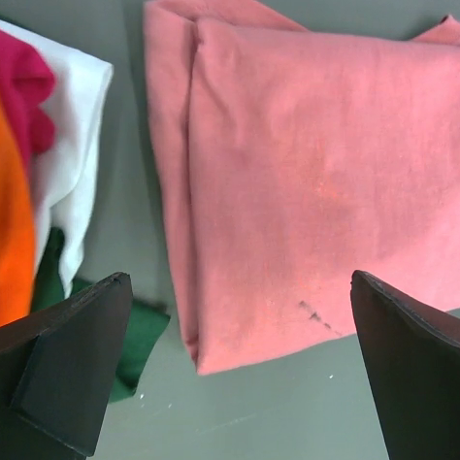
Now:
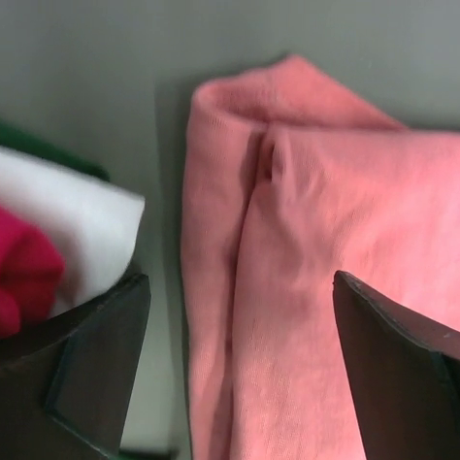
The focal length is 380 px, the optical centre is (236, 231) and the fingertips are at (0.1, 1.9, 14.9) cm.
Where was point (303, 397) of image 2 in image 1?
[248, 230]
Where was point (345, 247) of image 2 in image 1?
[269, 112]
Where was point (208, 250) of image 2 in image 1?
[165, 113]
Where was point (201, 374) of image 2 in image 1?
[171, 222]
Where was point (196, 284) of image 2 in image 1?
[160, 142]
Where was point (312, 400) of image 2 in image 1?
[255, 233]
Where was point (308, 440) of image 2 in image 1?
[255, 265]
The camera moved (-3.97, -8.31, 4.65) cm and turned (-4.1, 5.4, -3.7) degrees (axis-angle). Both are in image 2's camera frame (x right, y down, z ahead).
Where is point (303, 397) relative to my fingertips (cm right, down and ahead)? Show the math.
Same point in image 1: (248, 230)
Lens distortion: small
Corrected for the turn = (248, 230) rotated by (4.1, -5.4, 3.7) degrees = (213, 202)
Disparity in y = 202 − 397 = -195 px
Pixels from centre = 202 − 231 = -29 px
Depth = (focal length × move down − pixels from centre × move ahead) ÷ disparity = (380 × (-8.31) − (-29) × 4.65) ÷ (-195) = (-3157.8 − (-134.85)) ÷ (-195) = -3022.95 ÷ (-195) = 15.5 cm
Right of the camera = (x − centre x) × depth ÷ focal length = (303 − 236) × 15.5 ÷ 380 = 2.7 cm
Down from the camera = (y − centre y) × depth ÷ focal length = (397 − 231) × 15.5 ÷ 380 = 6.8 cm
From the fingertips = (right, down, depth) − fingertips = (2.7, 6.8, 15.5) − (0.1, 1.9, 14.9) = (2.6, 4.9, 0.6) cm
Would the fingertips close on that exact spot? no
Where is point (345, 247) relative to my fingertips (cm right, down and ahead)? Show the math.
Same point in image 1: (269, 112)
Lens distortion: small
Corrected for the turn = (269, 112) rotated by (4.1, -5.4, 3.7) degrees = (242, 83)
Disparity in y = 83 − 247 = -164 px
Pixels from centre = 83 − 231 = -148 px
Depth = (focal length × move down − pixels from centre × move ahead) ÷ disparity = (380 × (-8.31) − (-148) × 4.65) ÷ (-164) = (-3157.8 − (-688.2)) ÷ (-164) = -2469.6 ÷ (-164) = 15.1 cm
Right of the camera = (x − centre x) × depth ÷ focal length = (345 − 236) × 15.1 ÷ 380 = 4.3 cm
Down from the camera = (y − centre y) × depth ÷ focal length = (247 − 231) × 15.1 ÷ 380 = 0.6 cm
From the fingertips = (right, down, depth) − fingertips = (4.3, 0.6, 15.1) − (0.1, 1.9, 14.9) = (4.2, -1.3, 0.2) cm
Would the fingertips close on that exact spot? maybe
